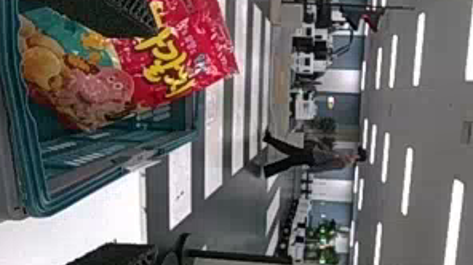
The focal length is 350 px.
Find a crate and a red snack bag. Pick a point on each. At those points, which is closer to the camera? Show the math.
Crate: pixel (67, 162), depth ≈ 31.4 cm
Red snack bag: pixel (178, 61), depth ≈ 40.7 cm
Compare the depths: 31.4 < 40.7
Answer: crate
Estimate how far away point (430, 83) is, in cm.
543.1
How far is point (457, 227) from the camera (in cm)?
399.3
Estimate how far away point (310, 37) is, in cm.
897.8
